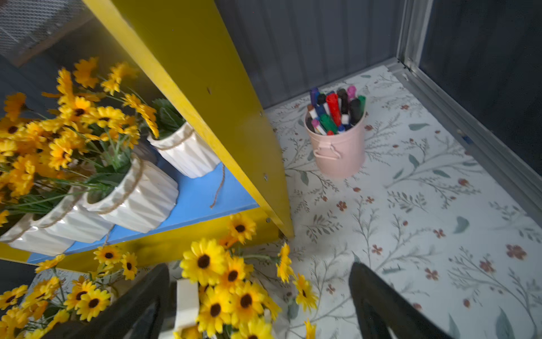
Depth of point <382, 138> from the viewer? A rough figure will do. approximately 383 millimeters
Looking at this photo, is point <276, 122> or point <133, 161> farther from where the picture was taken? point <276, 122>
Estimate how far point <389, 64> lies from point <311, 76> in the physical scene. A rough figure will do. approximately 202 millimeters
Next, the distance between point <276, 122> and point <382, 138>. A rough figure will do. approximately 263 millimeters
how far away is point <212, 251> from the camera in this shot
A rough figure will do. approximately 188 millimeters
